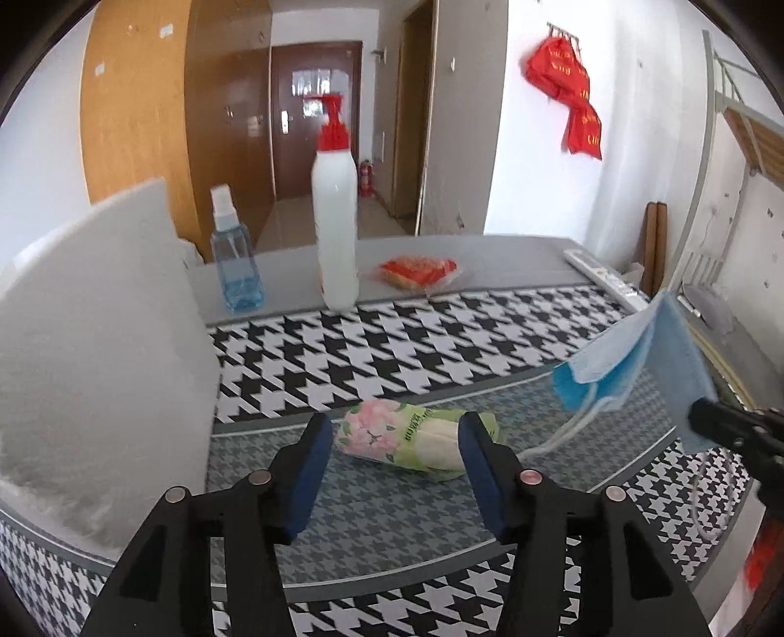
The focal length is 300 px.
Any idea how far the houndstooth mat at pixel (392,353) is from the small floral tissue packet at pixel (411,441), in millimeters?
Just about 107 mm.
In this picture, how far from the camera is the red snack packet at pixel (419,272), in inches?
I'd estimate 12.0 in.
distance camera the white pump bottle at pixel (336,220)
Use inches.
I'd say 8.9 in.
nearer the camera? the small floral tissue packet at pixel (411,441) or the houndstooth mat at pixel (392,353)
The small floral tissue packet is in front.
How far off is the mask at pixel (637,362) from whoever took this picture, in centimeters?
Looks like 9.7 cm.
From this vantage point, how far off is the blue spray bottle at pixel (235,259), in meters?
Looks like 0.250 m.
